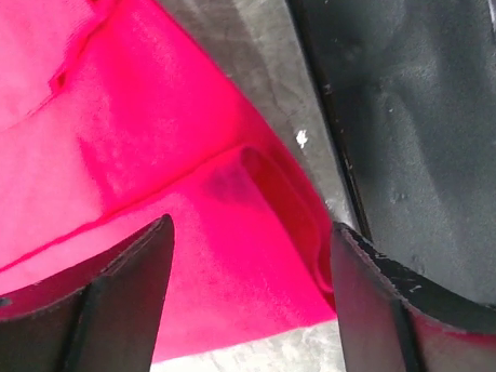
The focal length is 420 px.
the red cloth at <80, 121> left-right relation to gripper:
left
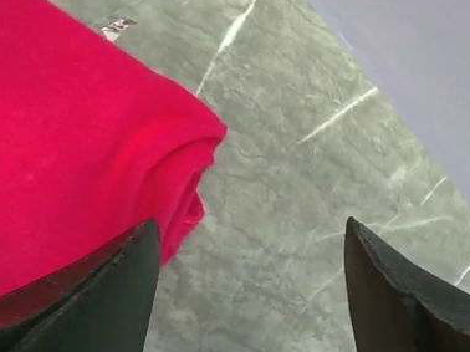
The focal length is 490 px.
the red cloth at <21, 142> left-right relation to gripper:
left
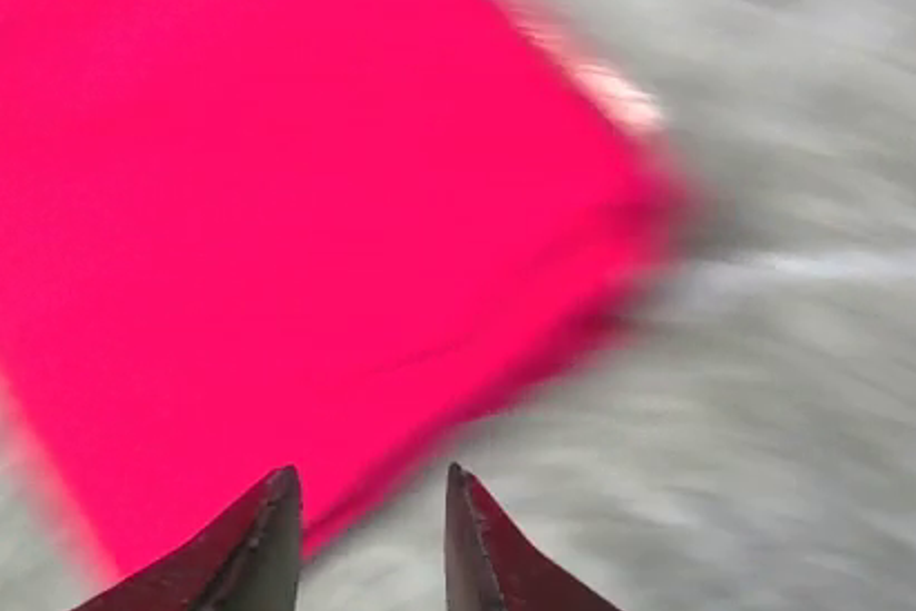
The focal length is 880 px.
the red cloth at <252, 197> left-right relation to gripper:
left
